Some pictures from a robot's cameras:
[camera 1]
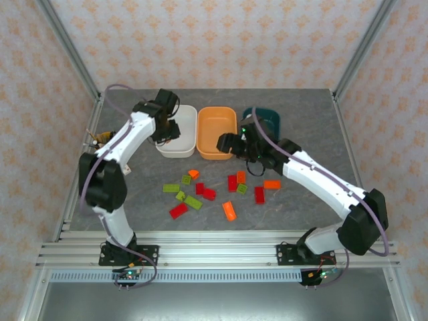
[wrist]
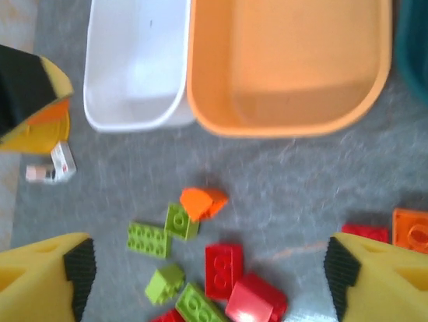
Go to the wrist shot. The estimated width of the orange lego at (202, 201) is 0.046 m.
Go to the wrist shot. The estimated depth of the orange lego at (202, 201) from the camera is 0.299 m.
